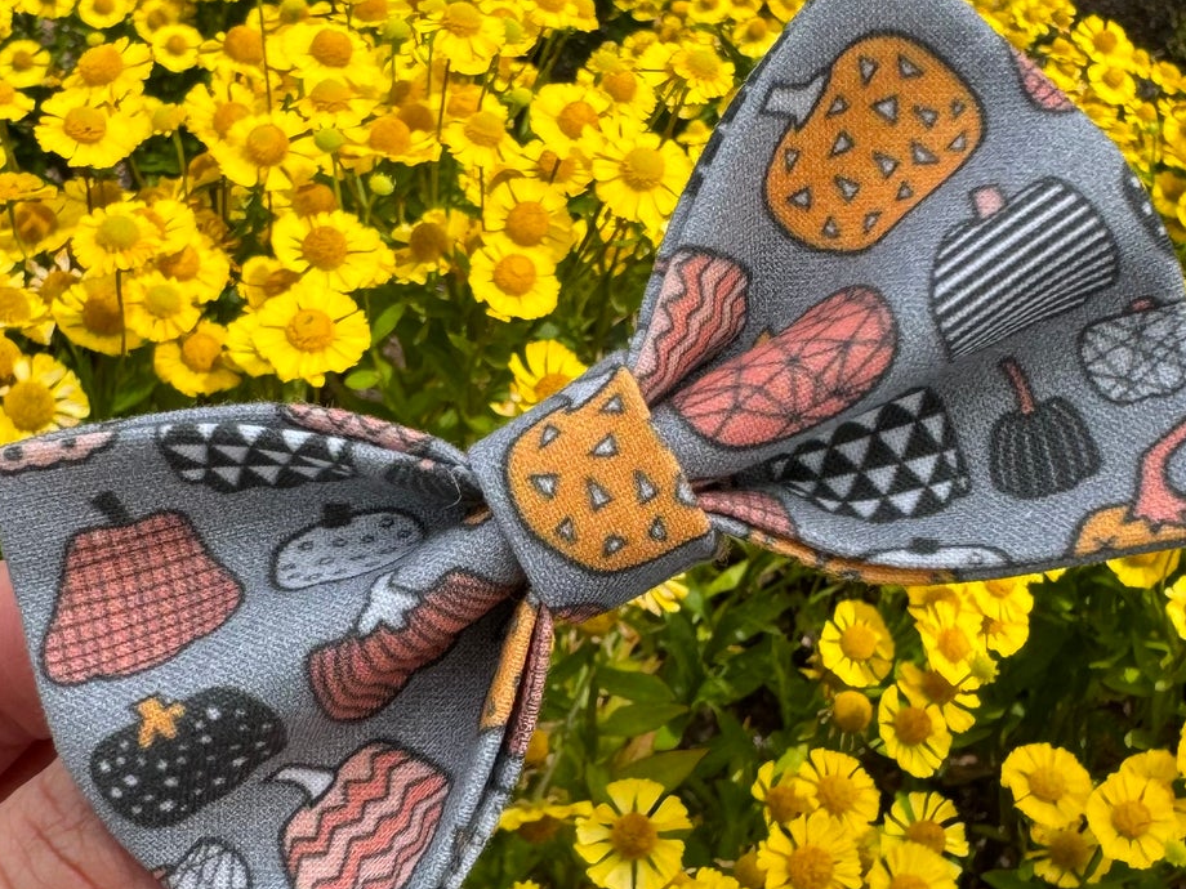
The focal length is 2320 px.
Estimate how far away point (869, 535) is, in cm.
21.0
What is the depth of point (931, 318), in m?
0.22
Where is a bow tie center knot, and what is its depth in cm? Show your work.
Pixel: (592, 495)
Edge pixels: (543, 400), (642, 589)
Span in pixels = √((642 − 543)² + (589 − 400)²) = 213 px
True span ≈ 1.8 cm
Distance from the camera = focal length × true span / span in pixels = 2320 × 1.8 / 213 = 19.6 cm
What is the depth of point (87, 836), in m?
0.21
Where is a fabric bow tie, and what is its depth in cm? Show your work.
Pixel: (745, 403)
Edge pixels: (84, 785), (1136, 190)
Span in pixels = √((1136 − 84)² + (785 − 190)²) = 1209 px
True span ≈ 11.0 cm
Distance from the camera = focal length × true span / span in pixels = 2320 × 11.0 / 1209 = 21.1 cm
